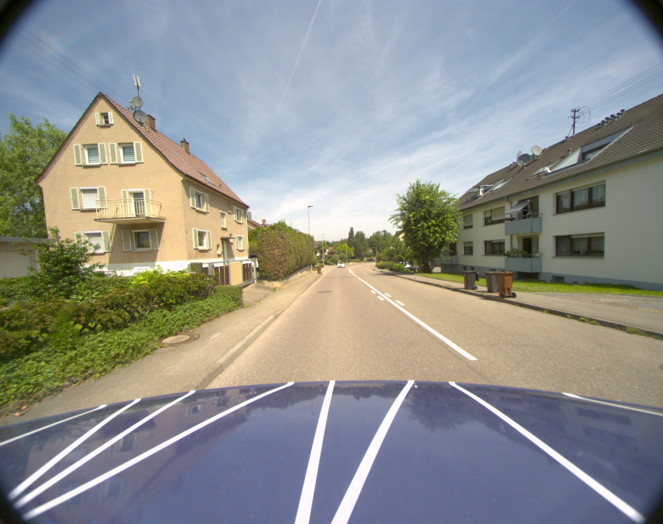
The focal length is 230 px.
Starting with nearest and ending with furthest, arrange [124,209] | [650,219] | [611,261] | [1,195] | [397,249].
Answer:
[650,219] → [611,261] → [124,209] → [1,195] → [397,249]

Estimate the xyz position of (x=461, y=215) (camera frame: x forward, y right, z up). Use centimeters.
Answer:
(2449, 1352, 513)

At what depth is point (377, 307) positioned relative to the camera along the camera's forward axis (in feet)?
28.6

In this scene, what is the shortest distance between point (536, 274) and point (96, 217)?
28608 millimetres

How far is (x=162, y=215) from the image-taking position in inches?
571

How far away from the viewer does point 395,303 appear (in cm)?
951

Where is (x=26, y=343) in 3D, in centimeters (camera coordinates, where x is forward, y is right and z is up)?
(272, -357, -92)

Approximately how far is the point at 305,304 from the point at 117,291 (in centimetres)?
600

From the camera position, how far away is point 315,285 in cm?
1687

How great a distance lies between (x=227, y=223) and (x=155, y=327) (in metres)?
17.3

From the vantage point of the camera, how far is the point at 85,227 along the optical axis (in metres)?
14.7

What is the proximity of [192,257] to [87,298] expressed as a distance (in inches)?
340

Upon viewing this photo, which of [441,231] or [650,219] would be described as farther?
[441,231]

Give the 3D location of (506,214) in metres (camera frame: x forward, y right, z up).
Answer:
(18.34, 13.69, 3.94)

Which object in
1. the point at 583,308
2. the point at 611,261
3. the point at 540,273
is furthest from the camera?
the point at 540,273

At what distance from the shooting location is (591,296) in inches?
374

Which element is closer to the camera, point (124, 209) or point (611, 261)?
point (611, 261)

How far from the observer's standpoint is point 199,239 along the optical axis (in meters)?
16.6

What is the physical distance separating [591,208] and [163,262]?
27.7m

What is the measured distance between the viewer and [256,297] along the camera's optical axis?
11.0m

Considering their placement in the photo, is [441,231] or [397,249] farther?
[397,249]

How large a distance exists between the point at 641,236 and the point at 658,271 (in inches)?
64.5

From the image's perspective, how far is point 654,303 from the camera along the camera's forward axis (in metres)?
8.42
